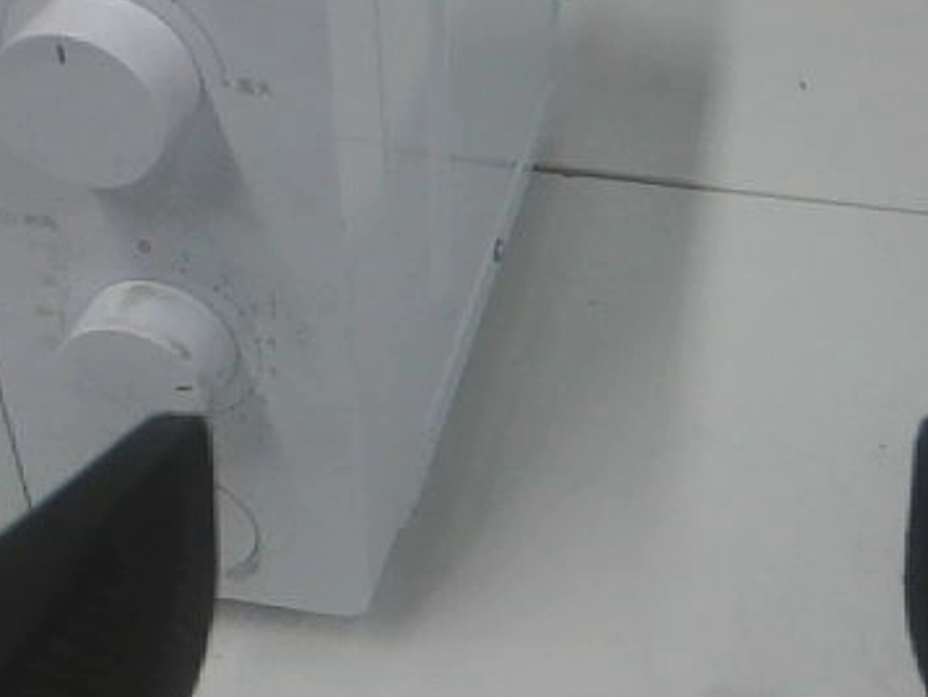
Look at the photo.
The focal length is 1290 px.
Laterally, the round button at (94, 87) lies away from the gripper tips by 90 millimetres to the left.
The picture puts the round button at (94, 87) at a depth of 255 millimetres.
